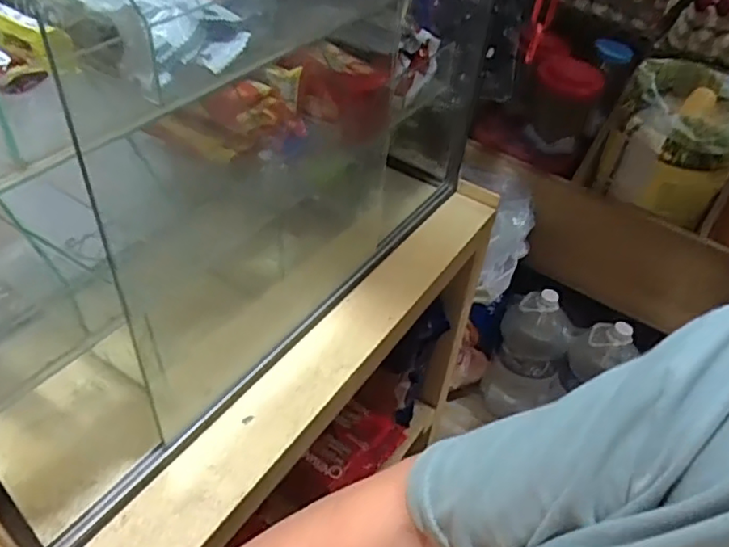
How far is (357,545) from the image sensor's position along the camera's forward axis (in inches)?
13.97

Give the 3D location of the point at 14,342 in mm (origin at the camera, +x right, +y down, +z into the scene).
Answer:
(-316, 63, 565)

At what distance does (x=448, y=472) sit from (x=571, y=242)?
1.196 metres

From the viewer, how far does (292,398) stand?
558 millimetres

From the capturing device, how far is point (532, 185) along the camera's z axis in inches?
56.93

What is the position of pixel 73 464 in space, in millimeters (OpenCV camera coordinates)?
(-233, 153, 496)

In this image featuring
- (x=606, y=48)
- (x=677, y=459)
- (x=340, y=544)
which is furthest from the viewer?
(x=606, y=48)

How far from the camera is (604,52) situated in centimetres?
147.1

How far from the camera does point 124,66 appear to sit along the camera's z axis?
38.7 cm

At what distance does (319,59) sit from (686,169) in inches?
39.17

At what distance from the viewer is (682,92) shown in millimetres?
1448

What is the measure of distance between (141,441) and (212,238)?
0.689ft

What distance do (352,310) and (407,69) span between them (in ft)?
0.851

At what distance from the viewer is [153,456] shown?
19.47 inches

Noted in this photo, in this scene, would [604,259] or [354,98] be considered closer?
[354,98]

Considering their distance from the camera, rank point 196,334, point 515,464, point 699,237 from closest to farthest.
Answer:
1. point 515,464
2. point 196,334
3. point 699,237

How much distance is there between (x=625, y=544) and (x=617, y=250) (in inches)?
50.36

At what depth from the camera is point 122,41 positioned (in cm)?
37.1

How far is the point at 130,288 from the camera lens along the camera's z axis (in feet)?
2.066

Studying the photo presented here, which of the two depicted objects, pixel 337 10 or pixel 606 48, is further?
pixel 606 48

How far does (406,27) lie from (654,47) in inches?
40.35

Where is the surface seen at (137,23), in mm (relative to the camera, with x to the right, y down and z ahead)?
(-126, -139, 356)

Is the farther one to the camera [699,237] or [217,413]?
[699,237]
